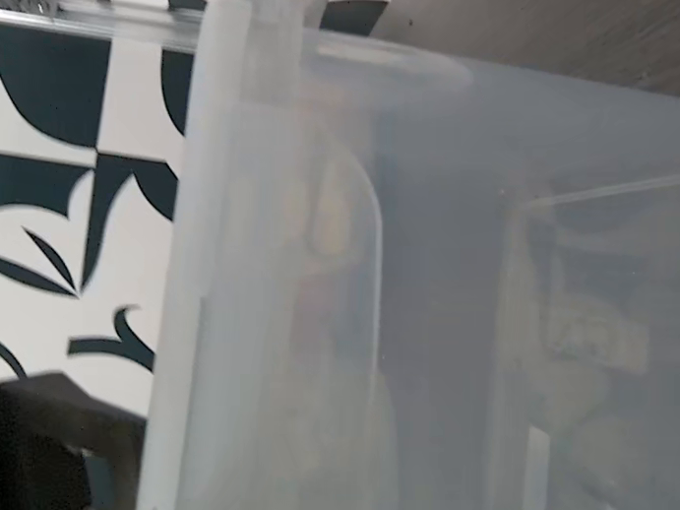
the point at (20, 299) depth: 0.750m
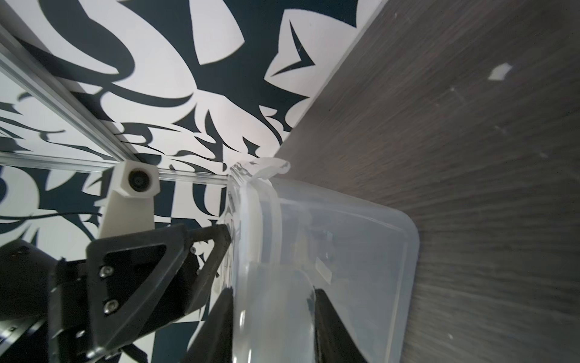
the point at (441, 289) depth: 0.110m
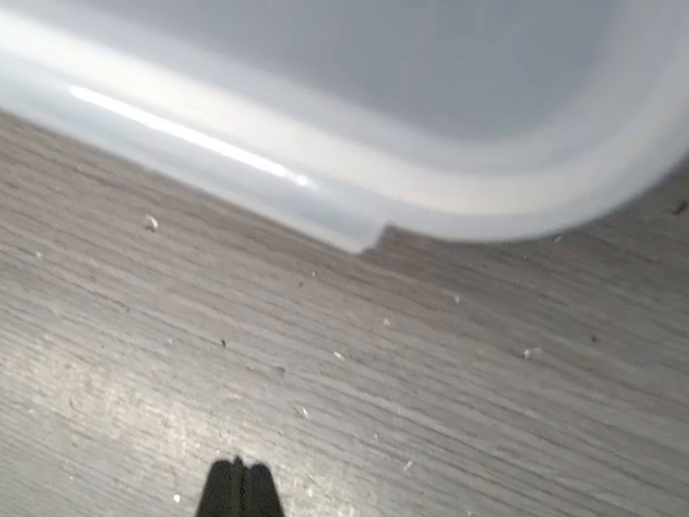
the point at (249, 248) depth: 0.163m
